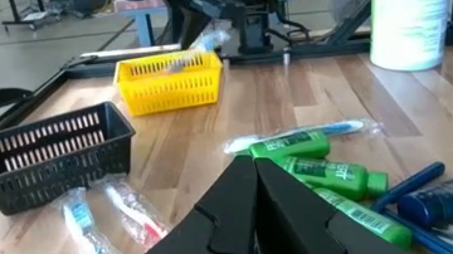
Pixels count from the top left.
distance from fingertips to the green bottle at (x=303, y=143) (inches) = 12.4
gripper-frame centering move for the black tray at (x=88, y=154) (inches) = 5.5 left and 4.9 down
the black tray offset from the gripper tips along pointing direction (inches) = 10.8
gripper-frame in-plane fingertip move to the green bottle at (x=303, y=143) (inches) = 3.1 right and 4.6 down
